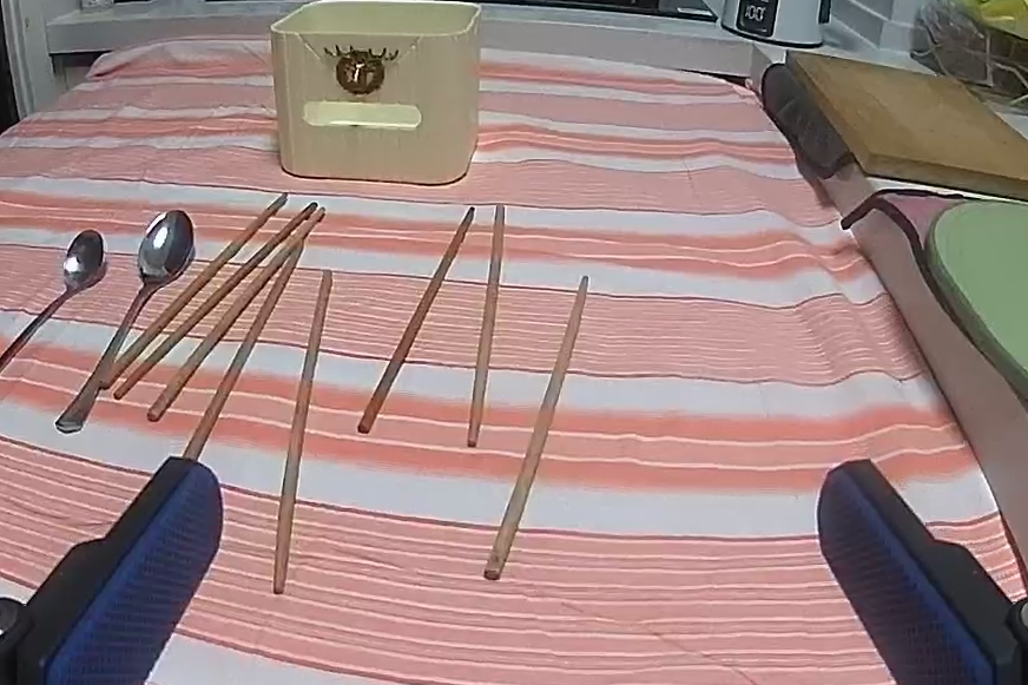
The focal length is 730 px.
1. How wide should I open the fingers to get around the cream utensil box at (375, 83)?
6.4 inches
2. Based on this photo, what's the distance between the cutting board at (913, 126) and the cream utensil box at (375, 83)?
17.4 inches
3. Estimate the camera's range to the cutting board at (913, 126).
21.3 inches
